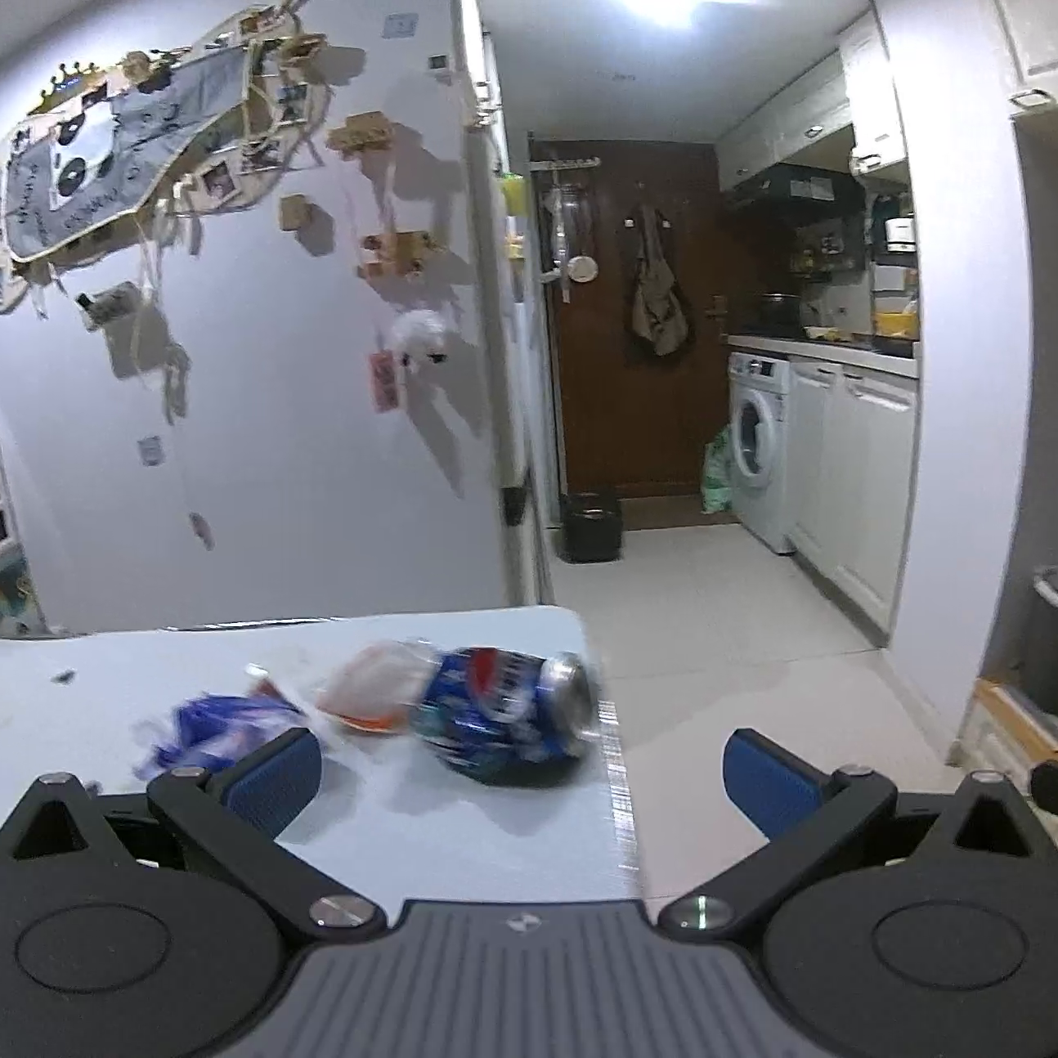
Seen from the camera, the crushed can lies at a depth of 35.5 centimetres.
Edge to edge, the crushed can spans 11.0 centimetres.
